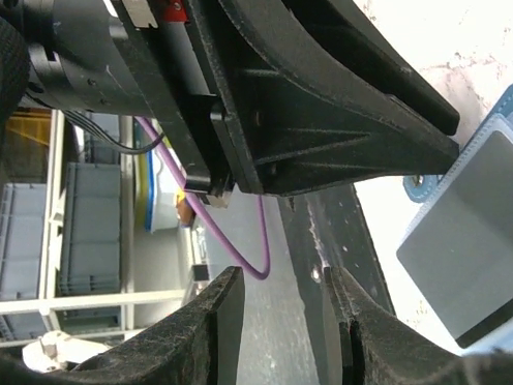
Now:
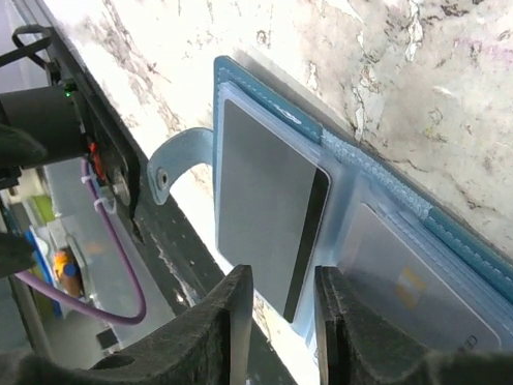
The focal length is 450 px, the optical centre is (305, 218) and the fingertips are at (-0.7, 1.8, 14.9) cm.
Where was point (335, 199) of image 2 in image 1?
out of view
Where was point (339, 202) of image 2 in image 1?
out of view
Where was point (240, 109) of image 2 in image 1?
[512, 145]
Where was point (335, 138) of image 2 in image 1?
out of view
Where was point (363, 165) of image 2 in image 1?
out of view
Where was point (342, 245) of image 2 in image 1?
out of view
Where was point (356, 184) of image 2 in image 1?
out of view
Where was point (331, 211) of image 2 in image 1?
out of view
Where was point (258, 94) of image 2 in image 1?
out of view
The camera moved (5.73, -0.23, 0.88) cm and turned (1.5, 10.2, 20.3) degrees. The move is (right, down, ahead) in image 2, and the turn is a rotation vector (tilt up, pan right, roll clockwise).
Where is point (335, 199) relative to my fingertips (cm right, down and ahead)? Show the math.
Same point in image 1: out of view, so can't triangulate
Depth by eye ≈ 14.2 cm
Right of the camera = (x − centre x) × depth ÷ focal length = (335 − 305) × 14.2 ÷ 450 = 0.9 cm
Down from the camera = (y − centre y) × depth ÷ focal length = (199 − 218) × 14.2 ÷ 450 = -0.6 cm
From the fingertips = (right, down, depth) − fingertips = (0.9, -0.6, 14.2) − (-0.7, 1.8, 14.9) = (1.6, -2.4, -0.7) cm
Would closing now pinch that exact spot? no
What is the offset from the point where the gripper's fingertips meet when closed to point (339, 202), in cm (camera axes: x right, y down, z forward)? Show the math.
Same point in image 1: out of view, so can't triangulate
Depth by eye ≈ 14.1 cm
Right of the camera = (x − centre x) × depth ÷ focal length = (339 − 305) × 14.1 ÷ 450 = 1.1 cm
Down from the camera = (y − centre y) × depth ÷ focal length = (202 − 218) × 14.1 ÷ 450 = -0.5 cm
From the fingertips = (right, down, depth) − fingertips = (1.1, -0.5, 14.1) − (-0.7, 1.8, 14.9) = (1.8, -2.3, -0.8) cm
Would closing now pinch that exact spot? no
